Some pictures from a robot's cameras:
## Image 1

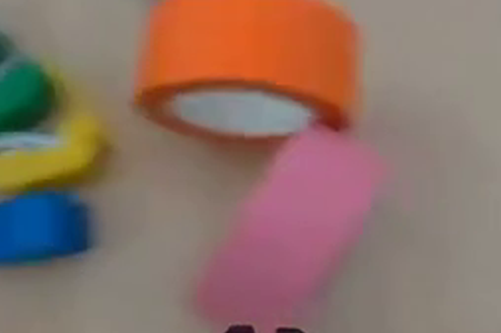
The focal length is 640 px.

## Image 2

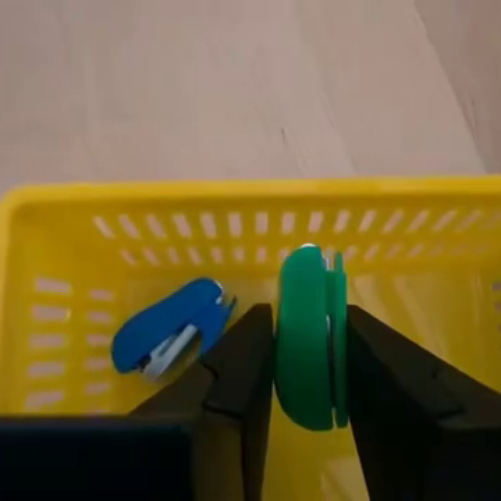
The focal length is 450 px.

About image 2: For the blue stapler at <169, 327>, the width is 1.7 cm.
